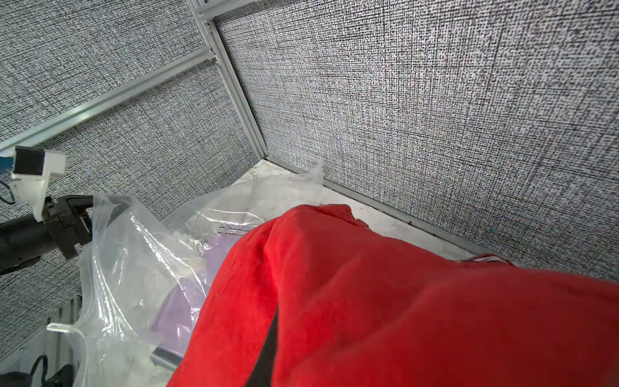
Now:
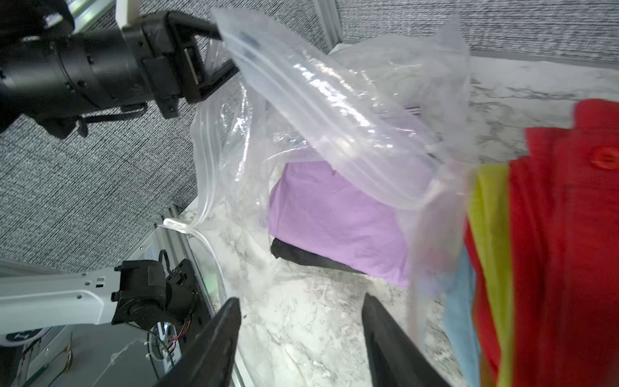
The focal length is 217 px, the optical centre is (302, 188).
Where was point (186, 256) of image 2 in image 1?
[70, 361]
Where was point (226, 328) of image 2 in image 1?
on the gripper
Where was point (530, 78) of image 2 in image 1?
[365, 217]
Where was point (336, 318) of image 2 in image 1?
out of view
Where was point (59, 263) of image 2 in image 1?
out of view
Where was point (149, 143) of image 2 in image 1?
hidden
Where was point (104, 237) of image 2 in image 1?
out of view
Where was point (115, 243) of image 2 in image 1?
out of view
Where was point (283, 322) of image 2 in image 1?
out of view
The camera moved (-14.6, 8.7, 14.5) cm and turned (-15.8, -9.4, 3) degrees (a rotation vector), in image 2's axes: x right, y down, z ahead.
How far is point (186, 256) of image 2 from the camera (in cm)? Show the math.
Same point in image 1: (70, 361)
Lens distortion: small, but non-square pixels can throw off triangulation
Estimated depth ≈ 53.4 cm
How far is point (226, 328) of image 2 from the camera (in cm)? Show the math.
Same point in image 1: it moves with the camera, so can't triangulate
Estimated depth ≈ 7.9 cm
